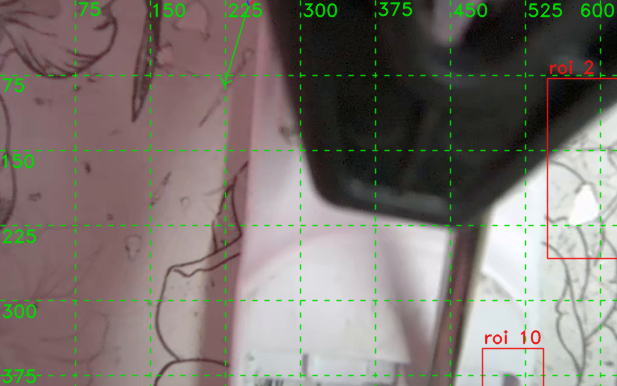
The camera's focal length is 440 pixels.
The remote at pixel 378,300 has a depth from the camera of 7.9 centimetres.
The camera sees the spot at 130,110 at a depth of 10.4 centimetres.
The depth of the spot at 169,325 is 10.4 centimetres.
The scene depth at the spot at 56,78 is 10.6 centimetres.
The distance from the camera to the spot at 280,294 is 8.1 centimetres.
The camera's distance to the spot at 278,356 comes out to 8.4 centimetres.
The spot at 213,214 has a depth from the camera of 10.2 centimetres.
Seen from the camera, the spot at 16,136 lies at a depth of 10.8 centimetres.
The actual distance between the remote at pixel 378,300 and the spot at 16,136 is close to 8.7 centimetres.
